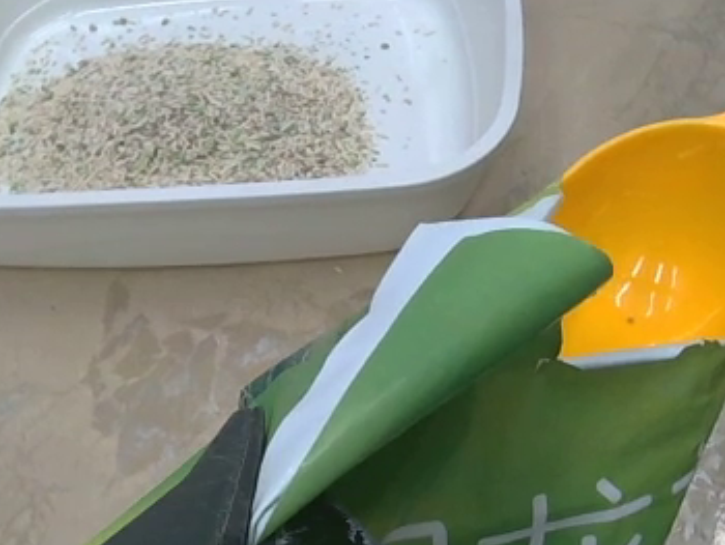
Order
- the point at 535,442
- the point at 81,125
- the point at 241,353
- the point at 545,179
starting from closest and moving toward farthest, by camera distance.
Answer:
the point at 535,442 < the point at 241,353 < the point at 545,179 < the point at 81,125

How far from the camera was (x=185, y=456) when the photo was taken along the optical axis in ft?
1.23

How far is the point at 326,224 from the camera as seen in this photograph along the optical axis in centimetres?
39.2

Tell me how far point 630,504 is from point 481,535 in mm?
38

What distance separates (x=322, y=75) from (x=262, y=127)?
0.06 m

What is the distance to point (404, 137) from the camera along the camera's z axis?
1.583 ft

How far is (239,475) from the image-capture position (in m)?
0.11

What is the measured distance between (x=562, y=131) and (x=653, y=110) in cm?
5.6

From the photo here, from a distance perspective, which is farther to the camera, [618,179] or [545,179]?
[545,179]

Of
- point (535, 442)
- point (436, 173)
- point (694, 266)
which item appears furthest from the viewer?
point (436, 173)

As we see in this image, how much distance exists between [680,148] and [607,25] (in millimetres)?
359

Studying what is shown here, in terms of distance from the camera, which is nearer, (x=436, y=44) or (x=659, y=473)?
(x=659, y=473)

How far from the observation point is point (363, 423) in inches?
4.00

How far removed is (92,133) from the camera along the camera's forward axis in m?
0.49

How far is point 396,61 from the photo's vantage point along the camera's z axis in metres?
0.52

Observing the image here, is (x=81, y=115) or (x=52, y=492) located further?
(x=81, y=115)

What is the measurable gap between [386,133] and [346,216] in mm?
119

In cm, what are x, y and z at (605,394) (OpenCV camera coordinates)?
(4.9, 2.5, 16.4)

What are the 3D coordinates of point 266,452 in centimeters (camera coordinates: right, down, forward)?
(-1.4, 2.7, 11.9)

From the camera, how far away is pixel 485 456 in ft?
0.49

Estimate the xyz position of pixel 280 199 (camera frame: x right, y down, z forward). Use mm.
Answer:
(-37, -32, 363)

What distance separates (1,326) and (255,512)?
1.240 ft

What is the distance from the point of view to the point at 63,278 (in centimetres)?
44.3
